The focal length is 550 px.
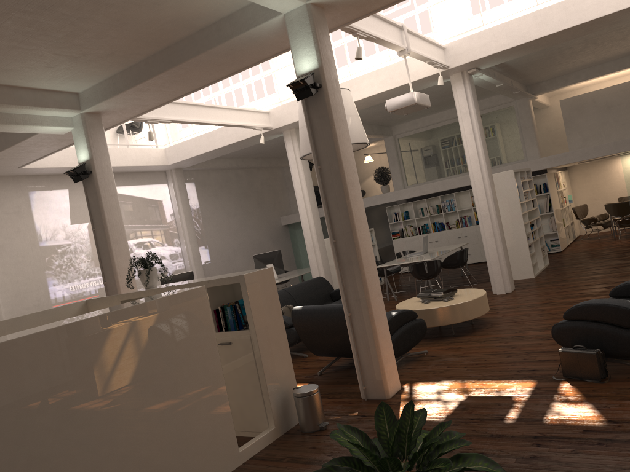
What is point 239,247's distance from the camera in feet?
64.6

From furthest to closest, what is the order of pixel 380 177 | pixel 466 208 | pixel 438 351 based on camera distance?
1. pixel 380 177
2. pixel 466 208
3. pixel 438 351

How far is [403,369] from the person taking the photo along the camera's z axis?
794 cm

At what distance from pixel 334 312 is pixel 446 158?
1273 centimetres

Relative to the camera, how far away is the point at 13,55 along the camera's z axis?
7258 millimetres

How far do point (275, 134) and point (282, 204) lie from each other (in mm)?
7419

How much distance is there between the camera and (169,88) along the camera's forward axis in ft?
29.5

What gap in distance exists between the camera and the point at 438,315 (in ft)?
29.8

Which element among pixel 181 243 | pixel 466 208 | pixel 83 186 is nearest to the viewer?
pixel 83 186

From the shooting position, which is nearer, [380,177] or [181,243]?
[181,243]

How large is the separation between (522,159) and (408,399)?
43.5ft

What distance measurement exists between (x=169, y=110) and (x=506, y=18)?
7.04 metres

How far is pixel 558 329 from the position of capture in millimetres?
6489

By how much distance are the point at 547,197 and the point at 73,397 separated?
15725 mm

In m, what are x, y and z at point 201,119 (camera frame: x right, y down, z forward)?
(-2.49, -2.56, 11.99)

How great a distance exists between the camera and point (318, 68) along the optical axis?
6713 mm

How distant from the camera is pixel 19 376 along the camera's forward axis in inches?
158

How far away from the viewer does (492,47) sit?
10926 mm

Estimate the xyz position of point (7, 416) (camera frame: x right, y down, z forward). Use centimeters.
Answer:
(-220, 129, 390)

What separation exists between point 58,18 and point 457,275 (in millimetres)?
12971

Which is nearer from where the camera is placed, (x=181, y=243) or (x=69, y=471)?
(x=69, y=471)

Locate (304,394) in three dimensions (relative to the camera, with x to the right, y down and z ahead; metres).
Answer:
(-0.12, 1.80, 6.18)

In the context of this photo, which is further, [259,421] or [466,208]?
[466,208]
